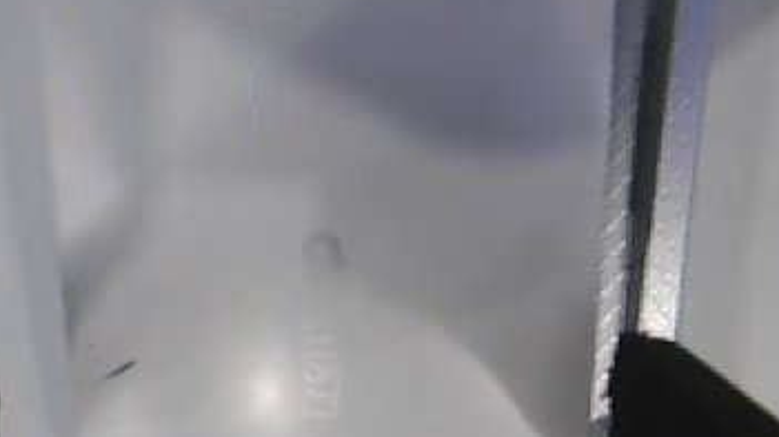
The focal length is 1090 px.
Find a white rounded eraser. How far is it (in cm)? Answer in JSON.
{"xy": [325, 198], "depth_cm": 12.1}
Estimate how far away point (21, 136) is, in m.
0.157
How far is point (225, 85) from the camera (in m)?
0.119
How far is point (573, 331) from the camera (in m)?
0.126
